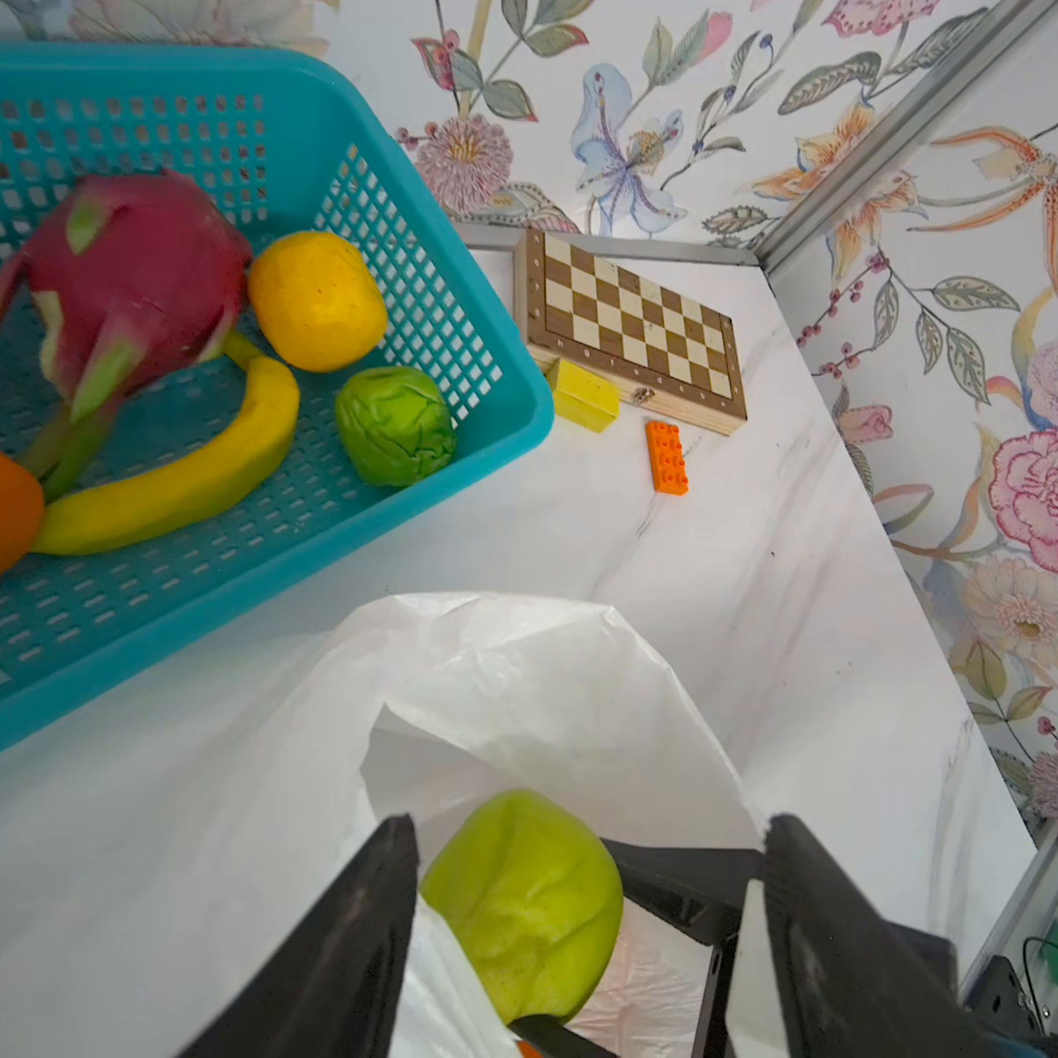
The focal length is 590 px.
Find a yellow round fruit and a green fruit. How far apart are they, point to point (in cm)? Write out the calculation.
Yellow round fruit: pixel (314, 292), depth ≈ 33.8 cm
Green fruit: pixel (520, 883), depth ≈ 19.8 cm
Gap across the image ≈ 26.9 cm
Depth gap = 33.8 - 19.8 = 14.0 cm
Straight-line distance = √(gap across the image² + depth gap²) = √(26.9² + 14.0²) = 30.3 cm
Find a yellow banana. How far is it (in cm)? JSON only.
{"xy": [137, 509], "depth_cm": 29.4}
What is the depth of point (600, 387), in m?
0.496
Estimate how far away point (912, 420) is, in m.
0.729
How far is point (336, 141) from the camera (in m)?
0.374
